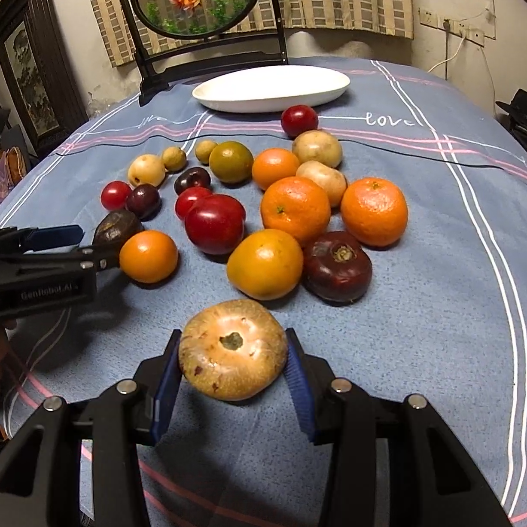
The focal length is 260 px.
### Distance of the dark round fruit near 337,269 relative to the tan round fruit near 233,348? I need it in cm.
7 centimetres

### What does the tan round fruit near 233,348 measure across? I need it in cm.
4 centimetres

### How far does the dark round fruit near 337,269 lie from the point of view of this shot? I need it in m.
0.13 metres

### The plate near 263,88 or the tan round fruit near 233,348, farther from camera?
the plate

